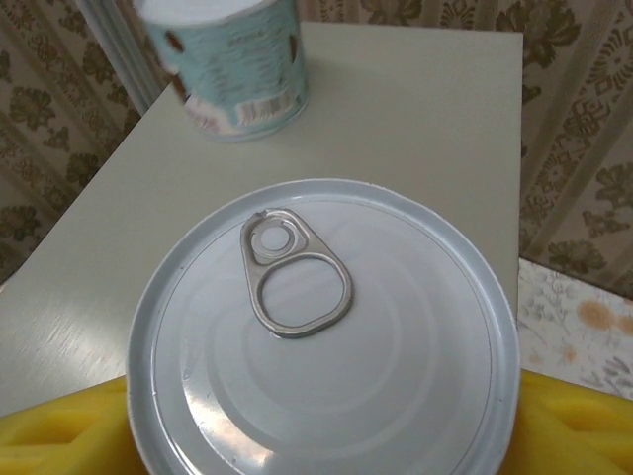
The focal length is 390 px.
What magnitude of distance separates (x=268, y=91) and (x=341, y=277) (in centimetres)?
13.7

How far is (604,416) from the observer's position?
6.8 cm

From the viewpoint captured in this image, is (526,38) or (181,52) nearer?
(181,52)

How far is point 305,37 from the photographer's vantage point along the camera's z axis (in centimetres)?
25.9

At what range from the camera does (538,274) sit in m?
0.520

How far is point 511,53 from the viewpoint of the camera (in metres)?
0.225

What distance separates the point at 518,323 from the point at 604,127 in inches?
9.70

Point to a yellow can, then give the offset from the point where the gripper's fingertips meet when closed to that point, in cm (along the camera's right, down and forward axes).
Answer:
(326, 328), offset (0.0, -1.7, -1.5)

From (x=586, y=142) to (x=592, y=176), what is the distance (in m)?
0.044

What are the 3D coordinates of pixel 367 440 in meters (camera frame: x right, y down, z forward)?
(0.008, 0.035, 0.065)

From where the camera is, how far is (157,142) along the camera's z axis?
0.213 m

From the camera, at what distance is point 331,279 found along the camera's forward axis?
83 mm

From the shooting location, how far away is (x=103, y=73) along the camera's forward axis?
68.4 cm

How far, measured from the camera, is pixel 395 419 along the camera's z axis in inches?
2.62

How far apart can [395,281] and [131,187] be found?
0.163 m

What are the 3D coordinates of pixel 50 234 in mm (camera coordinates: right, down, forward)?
(-129, -2, 183)

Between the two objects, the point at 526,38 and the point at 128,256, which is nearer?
the point at 128,256

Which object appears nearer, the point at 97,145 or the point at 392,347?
the point at 392,347
